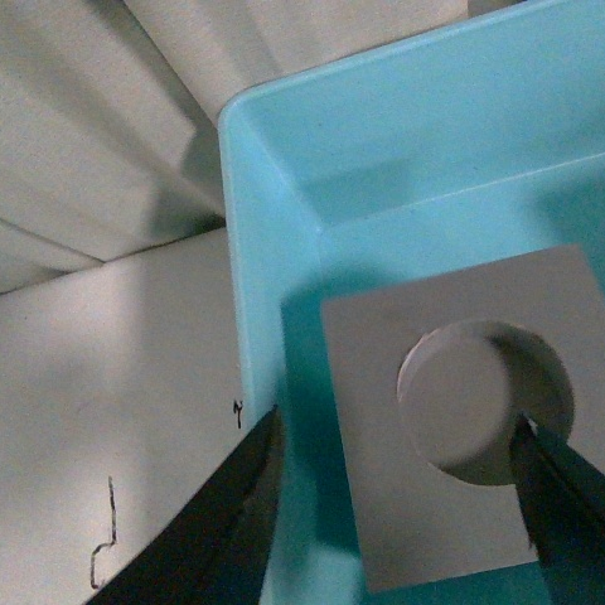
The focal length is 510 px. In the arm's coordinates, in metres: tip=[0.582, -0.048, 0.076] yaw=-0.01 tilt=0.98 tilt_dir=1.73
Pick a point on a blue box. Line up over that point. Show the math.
Blue box: pixel (531, 126)
Spot straight below the gripper: (411, 460)
Offset right in the image ≈ 0.059 m
Offset up in the image ≈ 0.157 m
Image right, in the arm's axes = (cos(yaw), sin(yaw)) = (cos(-0.01), sin(-0.01)) = (1.000, -0.010)
Image up, in the arm's axes = (-sin(yaw), cos(yaw)) = (0.010, 1.000)
Move = offset right · image right + offset up · image up = 0.059 · (1.000, -0.010) + 0.157 · (0.010, 1.000) = (0.061, 0.156) m
New position = tip + move = (0.582, -0.048) + (0.061, 0.156) = (0.643, 0.108) m
Distance to move = √(0.061² + 0.156²) = 0.168 m
Lined up before the move (within 0.02 m)? 0.168 ≥ 0.02, so no
